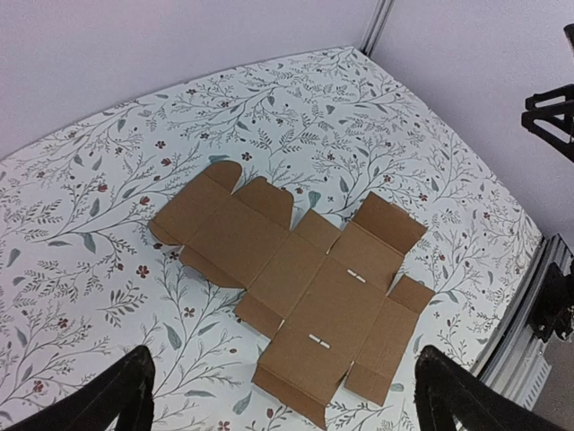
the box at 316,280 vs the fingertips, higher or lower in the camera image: Higher.
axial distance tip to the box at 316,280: 0.25 m.
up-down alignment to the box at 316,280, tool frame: 0.16 m down.
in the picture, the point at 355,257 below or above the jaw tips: Above.
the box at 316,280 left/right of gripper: Right.
